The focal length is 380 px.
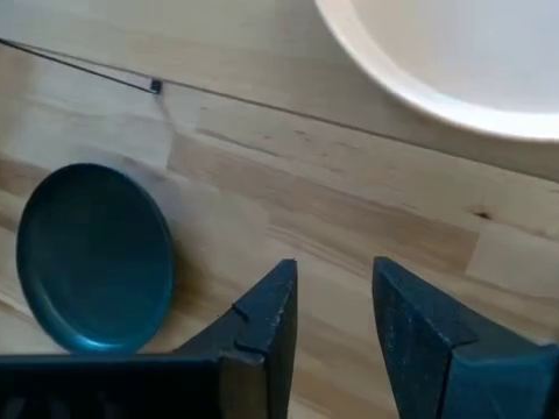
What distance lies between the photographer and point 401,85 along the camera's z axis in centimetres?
13.5

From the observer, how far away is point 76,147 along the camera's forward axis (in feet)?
1.39

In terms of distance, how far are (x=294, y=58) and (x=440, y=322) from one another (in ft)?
0.47

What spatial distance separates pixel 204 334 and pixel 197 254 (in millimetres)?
320

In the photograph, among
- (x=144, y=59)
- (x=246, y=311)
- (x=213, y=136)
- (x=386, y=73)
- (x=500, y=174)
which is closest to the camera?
(x=246, y=311)

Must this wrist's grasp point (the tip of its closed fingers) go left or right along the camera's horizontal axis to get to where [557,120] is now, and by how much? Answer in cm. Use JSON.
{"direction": "right", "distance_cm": 7.5}

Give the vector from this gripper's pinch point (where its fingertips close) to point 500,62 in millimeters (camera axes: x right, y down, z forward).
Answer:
(71, -78, 37)

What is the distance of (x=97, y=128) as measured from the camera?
411mm

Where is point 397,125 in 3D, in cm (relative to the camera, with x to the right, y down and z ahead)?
(5.1, -3.6, 16.0)

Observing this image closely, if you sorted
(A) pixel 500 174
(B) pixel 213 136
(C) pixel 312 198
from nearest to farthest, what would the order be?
1. (A) pixel 500 174
2. (C) pixel 312 198
3. (B) pixel 213 136

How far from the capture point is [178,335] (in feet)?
1.28

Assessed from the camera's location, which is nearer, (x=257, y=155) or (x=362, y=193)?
(x=362, y=193)

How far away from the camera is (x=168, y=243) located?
34.9 cm

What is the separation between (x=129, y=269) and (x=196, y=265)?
74 mm

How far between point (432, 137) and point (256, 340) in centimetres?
12.6

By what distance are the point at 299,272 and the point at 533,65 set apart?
24.3cm

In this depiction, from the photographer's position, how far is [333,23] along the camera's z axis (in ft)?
0.45

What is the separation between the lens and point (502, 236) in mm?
279

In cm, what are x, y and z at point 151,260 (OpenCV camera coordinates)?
(-12.7, 5.1, 38.4)

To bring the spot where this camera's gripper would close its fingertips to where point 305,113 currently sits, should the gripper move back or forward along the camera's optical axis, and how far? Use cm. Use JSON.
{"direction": "forward", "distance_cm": 6.7}

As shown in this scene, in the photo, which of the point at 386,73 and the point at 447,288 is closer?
the point at 386,73

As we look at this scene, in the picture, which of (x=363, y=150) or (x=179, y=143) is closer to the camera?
(x=363, y=150)

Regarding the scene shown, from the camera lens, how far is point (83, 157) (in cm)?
42.0

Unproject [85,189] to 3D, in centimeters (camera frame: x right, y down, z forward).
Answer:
(-20.0, -2.1, 40.2)

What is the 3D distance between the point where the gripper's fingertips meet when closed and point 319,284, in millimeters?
231

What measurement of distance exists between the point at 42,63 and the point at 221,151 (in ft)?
0.81

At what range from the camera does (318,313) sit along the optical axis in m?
0.34
